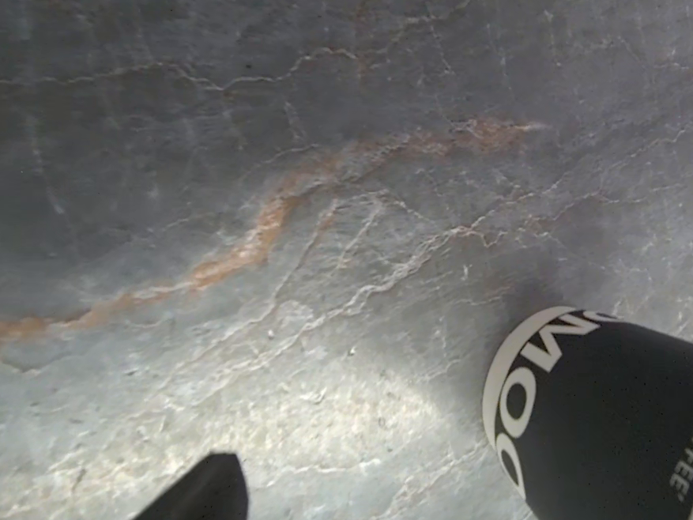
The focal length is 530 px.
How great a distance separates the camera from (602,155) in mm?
189

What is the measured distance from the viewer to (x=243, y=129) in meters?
0.154

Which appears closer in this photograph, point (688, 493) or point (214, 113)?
point (688, 493)

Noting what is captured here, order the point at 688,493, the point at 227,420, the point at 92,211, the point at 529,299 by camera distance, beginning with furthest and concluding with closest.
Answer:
the point at 529,299 → the point at 227,420 → the point at 92,211 → the point at 688,493

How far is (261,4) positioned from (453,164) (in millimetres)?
72

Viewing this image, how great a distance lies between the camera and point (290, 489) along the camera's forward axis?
7.18 inches

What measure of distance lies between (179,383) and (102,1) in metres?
0.093

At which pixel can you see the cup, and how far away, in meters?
[612, 437], 0.132 meters

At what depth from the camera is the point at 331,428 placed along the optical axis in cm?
18.2

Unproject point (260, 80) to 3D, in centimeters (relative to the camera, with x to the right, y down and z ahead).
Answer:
(-2.2, -4.7, 15.2)

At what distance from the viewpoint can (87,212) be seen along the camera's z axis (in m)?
0.150

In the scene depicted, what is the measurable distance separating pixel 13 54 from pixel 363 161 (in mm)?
84

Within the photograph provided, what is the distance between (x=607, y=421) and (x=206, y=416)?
0.361ft

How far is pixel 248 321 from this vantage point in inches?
6.57

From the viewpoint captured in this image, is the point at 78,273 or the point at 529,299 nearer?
the point at 78,273

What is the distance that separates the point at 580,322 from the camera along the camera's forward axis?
6.87 inches

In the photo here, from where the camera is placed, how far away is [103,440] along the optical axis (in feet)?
0.539

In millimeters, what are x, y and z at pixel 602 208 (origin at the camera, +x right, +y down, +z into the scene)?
(101, -18, 194)
